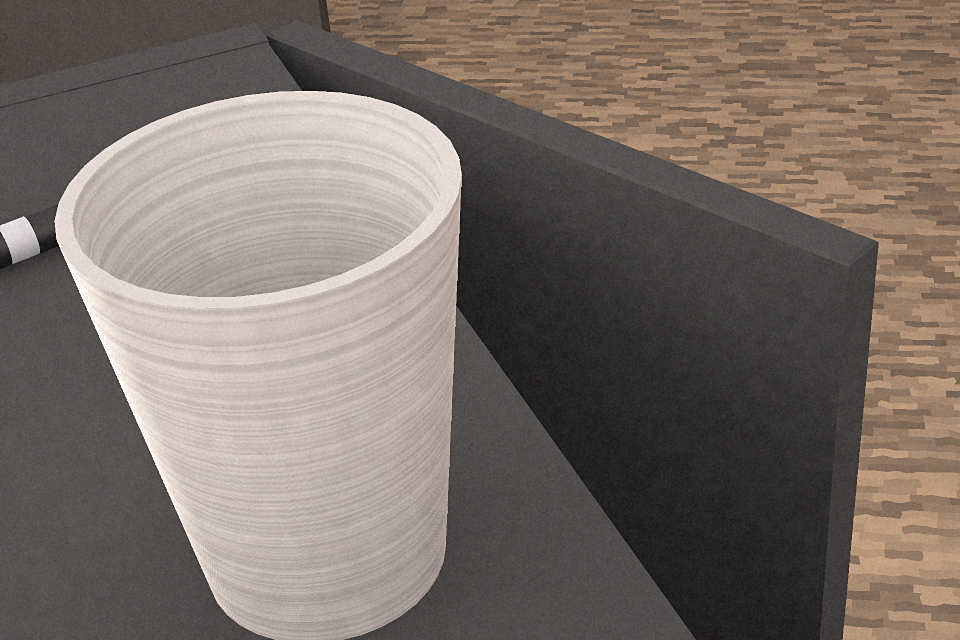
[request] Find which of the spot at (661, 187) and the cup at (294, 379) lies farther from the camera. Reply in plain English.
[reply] The spot at (661, 187) is deeper.
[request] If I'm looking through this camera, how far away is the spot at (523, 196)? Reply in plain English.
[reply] 475 millimeters from the camera.
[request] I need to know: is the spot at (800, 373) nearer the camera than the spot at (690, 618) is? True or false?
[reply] true
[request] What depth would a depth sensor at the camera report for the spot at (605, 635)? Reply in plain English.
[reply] 303 millimeters or so.
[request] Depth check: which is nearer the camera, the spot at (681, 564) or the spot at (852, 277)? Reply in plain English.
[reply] The spot at (852, 277).
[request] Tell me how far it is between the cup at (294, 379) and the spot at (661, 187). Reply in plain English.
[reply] I'd say 197 millimeters.
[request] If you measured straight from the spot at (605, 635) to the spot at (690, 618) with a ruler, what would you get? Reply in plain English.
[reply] Straight line: 226 millimeters.
